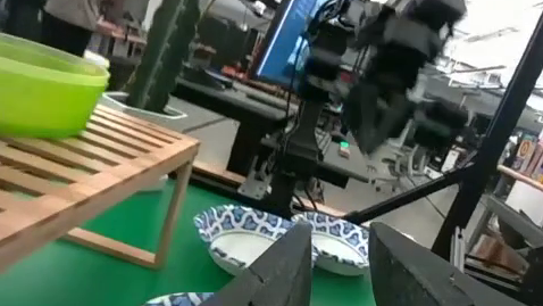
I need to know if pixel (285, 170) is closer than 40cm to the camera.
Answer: no
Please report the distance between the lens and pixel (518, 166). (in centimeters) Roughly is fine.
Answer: 312cm
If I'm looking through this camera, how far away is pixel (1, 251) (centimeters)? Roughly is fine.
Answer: 17cm
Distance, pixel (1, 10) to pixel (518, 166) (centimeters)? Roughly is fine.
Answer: 614cm
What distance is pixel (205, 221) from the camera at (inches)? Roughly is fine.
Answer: 22in
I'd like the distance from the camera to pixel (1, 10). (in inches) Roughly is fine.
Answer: 195in
